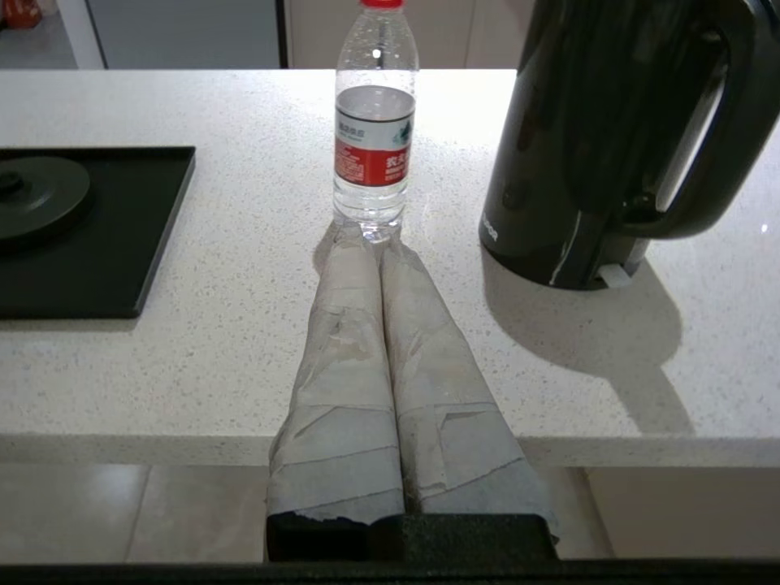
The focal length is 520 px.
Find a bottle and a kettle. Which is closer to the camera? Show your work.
Bottle: pixel (373, 131), depth ≈ 38.4 cm
Kettle: pixel (614, 138), depth ≈ 32.3 cm
Depths: 32.3 < 38.4
Closer to the camera: kettle
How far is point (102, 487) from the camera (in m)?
1.20
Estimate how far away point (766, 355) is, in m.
0.37
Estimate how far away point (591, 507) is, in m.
1.05
